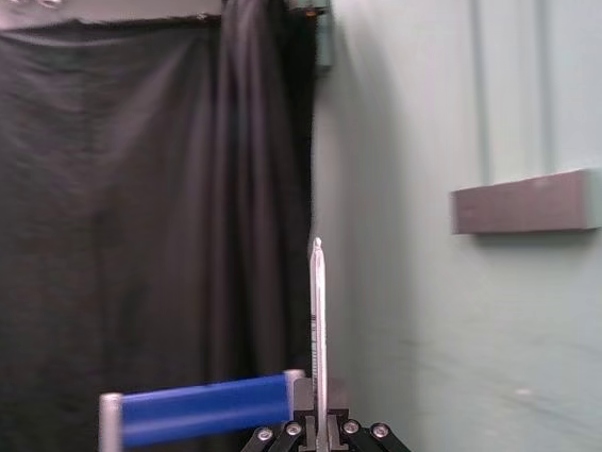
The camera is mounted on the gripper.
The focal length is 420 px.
Find how much deeper the surface at (368, 369) is than the surface at (483, 296) in this image. Reply in plain English. That's about 0.427 m.
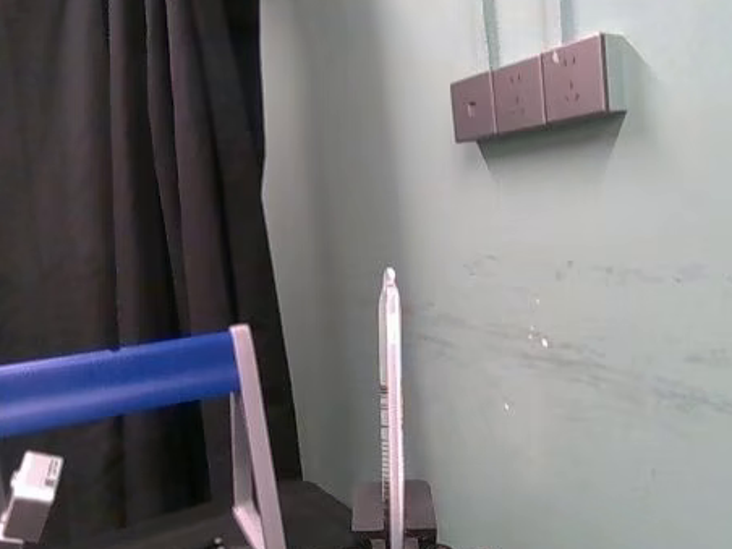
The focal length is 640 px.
Find how much deeper the surface at (83, 313) is than the surface at (478, 538) in this image. Reply in plain English. That's about 0.184 m.
